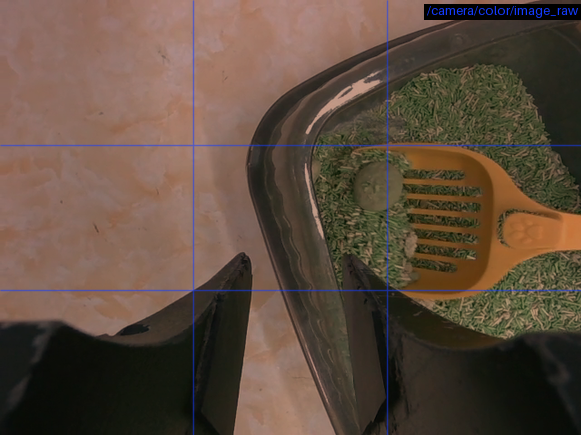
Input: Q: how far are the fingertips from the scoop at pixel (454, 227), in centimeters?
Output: around 14.2 cm
